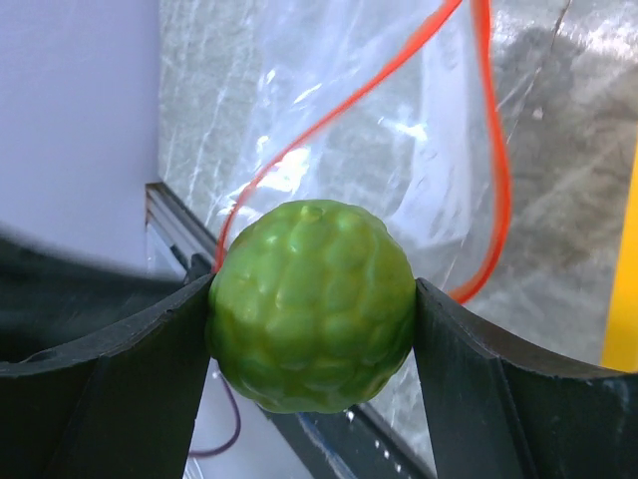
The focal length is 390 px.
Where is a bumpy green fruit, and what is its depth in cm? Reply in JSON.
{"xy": [311, 323], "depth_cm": 10.5}
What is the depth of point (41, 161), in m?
0.54
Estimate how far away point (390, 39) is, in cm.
25.4
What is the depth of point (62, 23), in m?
0.48
